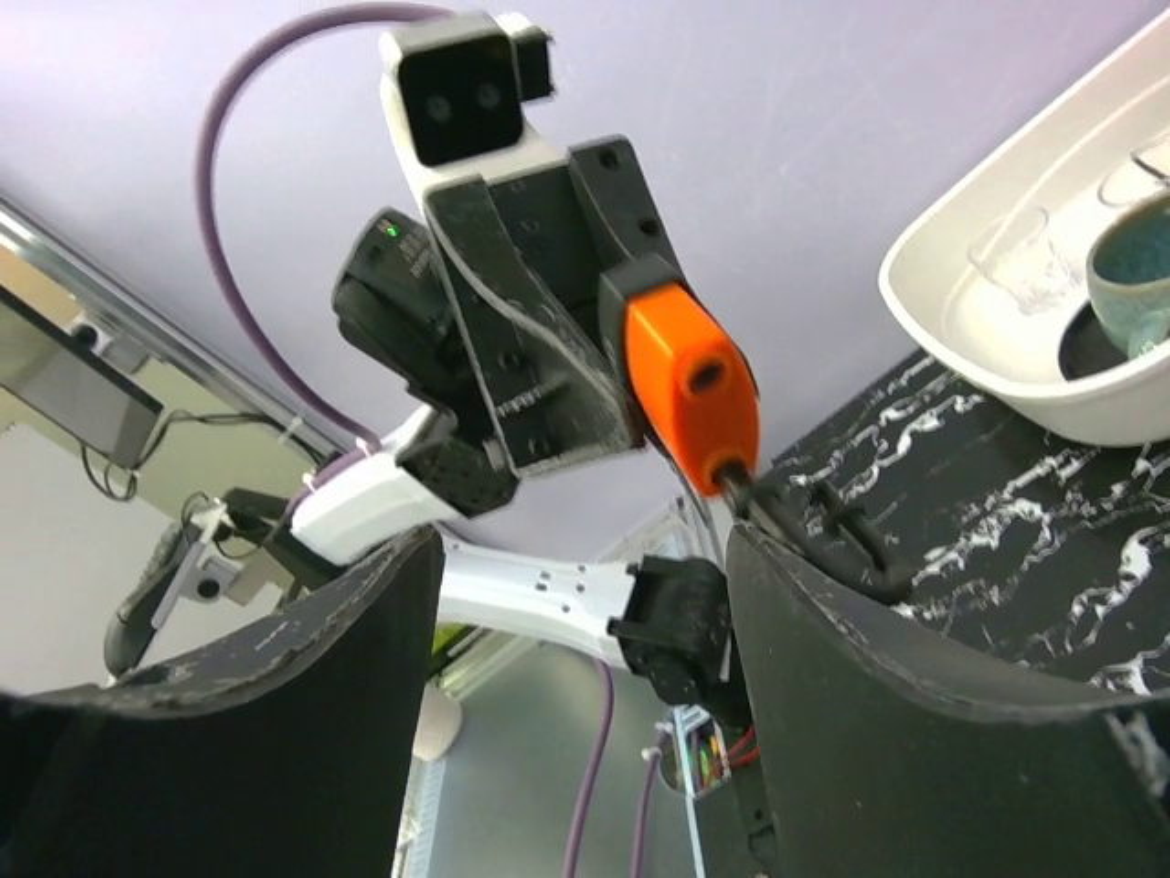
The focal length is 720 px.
Question: How long is the orange key, as best you can tell? A rough figure will do.
Answer: 41 millimeters.

Question: From where this photo was taken, how far away is the orange key? A rough figure will do.
Answer: 144 millimeters.

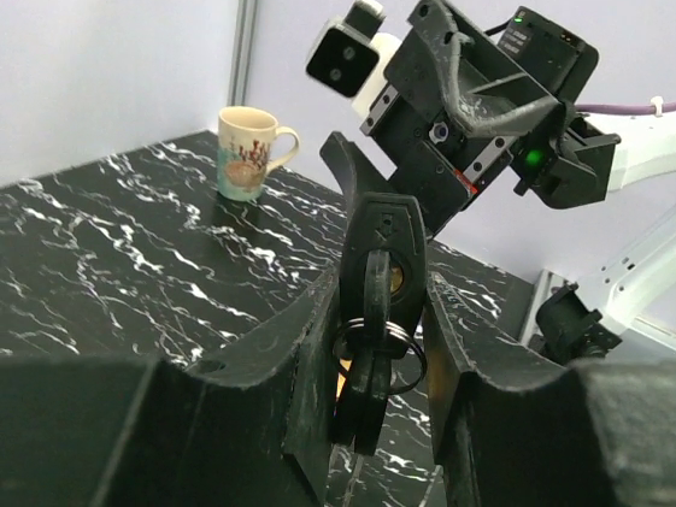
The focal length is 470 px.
Question: From where this photo was taken, how far away is the cream mug? A rough figure will do.
Answer: 728 millimeters.

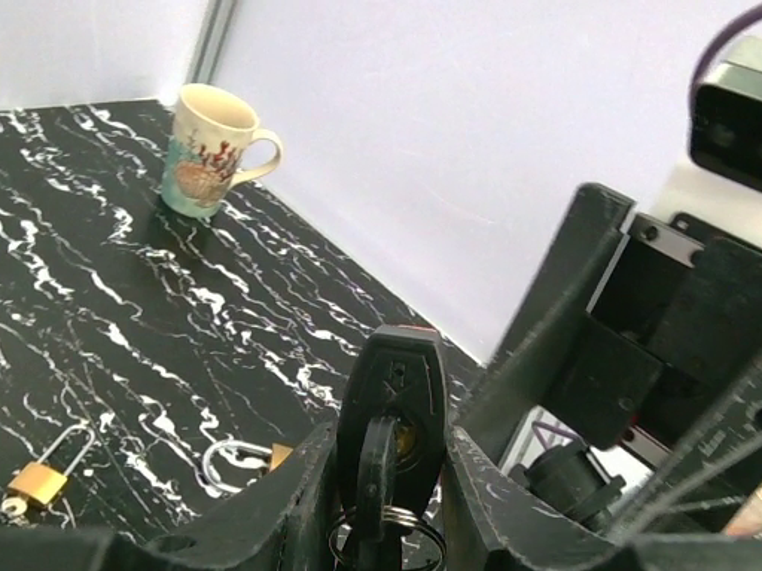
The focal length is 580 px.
Question: From where this photo was taken, how far away is the brass padlock seen at (39,484)? A rough figure will do.
Answer: 423 millimeters.

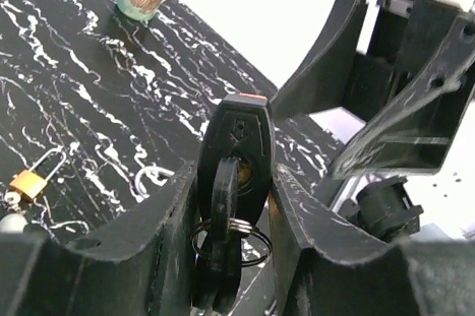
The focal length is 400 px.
Question: From where this photo was taken, how far away is the brass padlock? A rough figure will do.
Answer: 435 millimeters.

